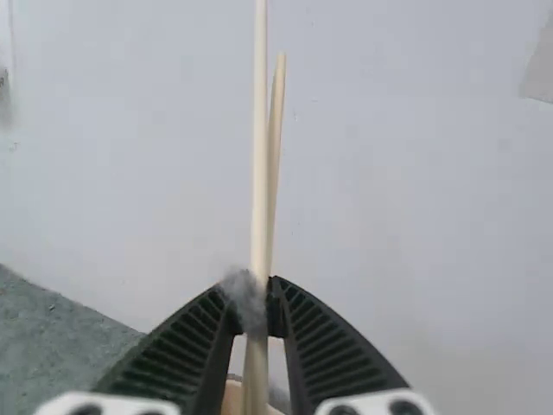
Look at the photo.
The z-distance from the camera to the spot at (33, 271) is 51.8 centimeters.
The camera sees the spot at (15, 396) at a depth of 35.5 centimeters.
Looking through the camera, the spot at (376, 20) is about 30.0 centimeters away.
distance from the spot at (15, 396) to the spot at (46, 201) is roughly 22.6 centimeters
The spot at (33, 271) and the spot at (219, 176) are 32.2 centimeters apart.
From where the picture was taken, the spot at (219, 176) is about 38.4 centimeters away.
Looking through the camera, the spot at (44, 187) is about 47.5 centimeters away.
The distance between the camera and the spot at (540, 240) comes out to 29.9 centimeters.
